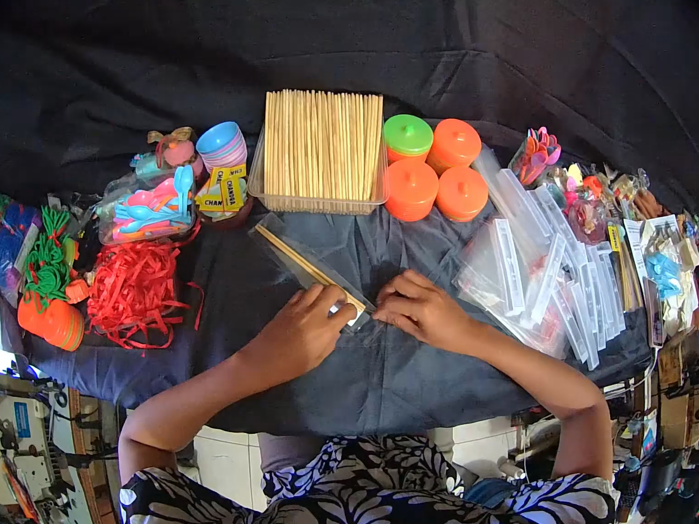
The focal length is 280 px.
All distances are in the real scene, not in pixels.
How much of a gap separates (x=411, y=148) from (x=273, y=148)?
0.688 feet

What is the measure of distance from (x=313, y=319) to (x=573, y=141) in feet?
2.168

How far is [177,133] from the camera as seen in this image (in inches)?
14.04

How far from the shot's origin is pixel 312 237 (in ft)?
1.337

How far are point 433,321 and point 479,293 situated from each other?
0.398 ft

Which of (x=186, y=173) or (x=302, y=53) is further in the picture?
(x=186, y=173)

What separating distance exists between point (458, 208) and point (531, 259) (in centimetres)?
15.5

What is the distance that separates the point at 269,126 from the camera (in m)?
0.391

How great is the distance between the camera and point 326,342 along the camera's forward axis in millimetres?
293

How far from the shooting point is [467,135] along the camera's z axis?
0.397 m

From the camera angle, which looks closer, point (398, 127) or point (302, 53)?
point (302, 53)

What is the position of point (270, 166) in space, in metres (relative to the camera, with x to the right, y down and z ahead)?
(-0.117, -0.143, 0.394)

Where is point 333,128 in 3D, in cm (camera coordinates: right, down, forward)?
(-2.4, -20.4, 39.8)

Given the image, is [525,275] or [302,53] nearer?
[302,53]

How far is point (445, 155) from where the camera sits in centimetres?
41.7

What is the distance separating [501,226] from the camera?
413 millimetres

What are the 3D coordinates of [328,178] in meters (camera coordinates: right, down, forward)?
(-0.031, -0.121, 0.399)

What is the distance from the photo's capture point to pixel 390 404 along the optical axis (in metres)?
0.314

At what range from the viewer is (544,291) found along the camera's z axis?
36.4 centimetres

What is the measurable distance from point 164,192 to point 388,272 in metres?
0.375

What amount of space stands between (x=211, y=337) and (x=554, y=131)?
738 millimetres
